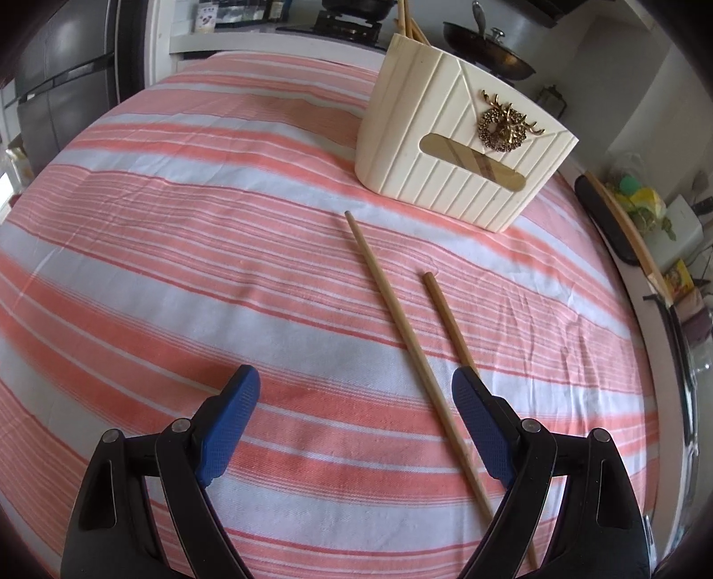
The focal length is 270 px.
**Question:** Quick one: depth of the shorter chopstick near (x=448, y=322)? Use a full sentence.
**Answer:** The distance between the lens and the shorter chopstick near (x=448, y=322) is 15.9 centimeters.

**Question:** Does the cream utensil box near (x=459, y=147) lie beyond 10 centimeters of the camera? Yes or no?
**Answer:** yes

**Question:** Tell me the distance from the viewpoint to the longer chopstick near (x=401, y=329). Use a full sentence.
**Answer:** Measured from the camera, the longer chopstick near (x=401, y=329) is 14.7 centimeters away.

**Question:** Work out how far the spot at pixel (x=375, y=123) is from the camera's viewpoint. Use a full sentence.
**Answer:** Relative to the camera, the spot at pixel (x=375, y=123) sits at a depth of 17.6 centimeters.

**Question:** Tell me how much more distant the spot at pixel (x=171, y=208) is than the spot at pixel (x=263, y=491). Use a full sentence.
**Answer:** The depth gap between the spot at pixel (x=263, y=491) and the farther spot at pixel (x=171, y=208) is 5.7 centimeters.

**Question:** Where along the depth axis is the spot at pixel (x=375, y=204), counting from the camera? Use a full sentence.
**Answer:** The spot at pixel (x=375, y=204) sits 20.2 centimeters from the camera.

